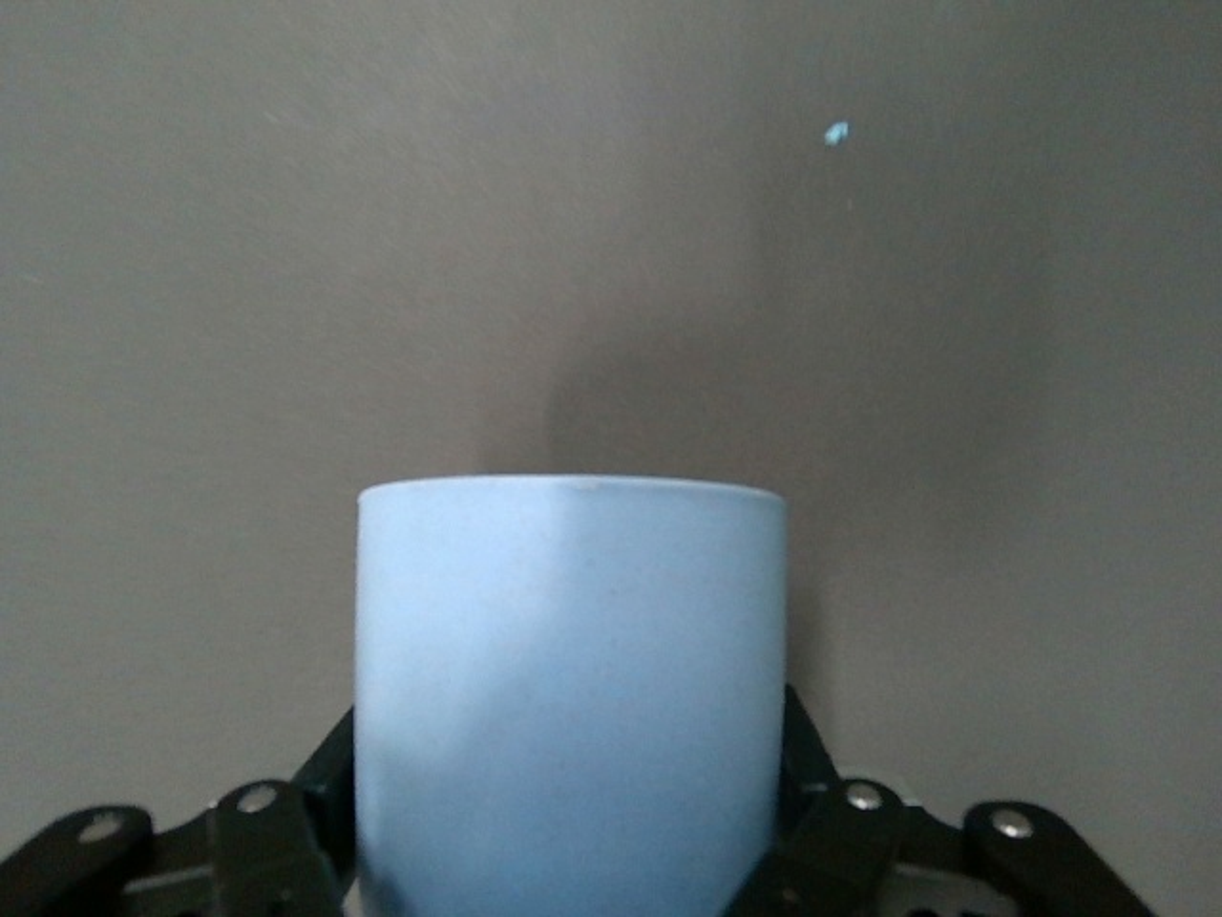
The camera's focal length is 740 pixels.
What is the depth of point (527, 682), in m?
0.095
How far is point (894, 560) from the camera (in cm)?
21.7
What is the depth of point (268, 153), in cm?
22.1
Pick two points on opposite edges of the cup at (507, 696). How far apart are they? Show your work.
Real size ~ 6.6 cm
Edge pixels: (356, 696), (781, 696)
Apparent size = 781 - 356 = 425 px
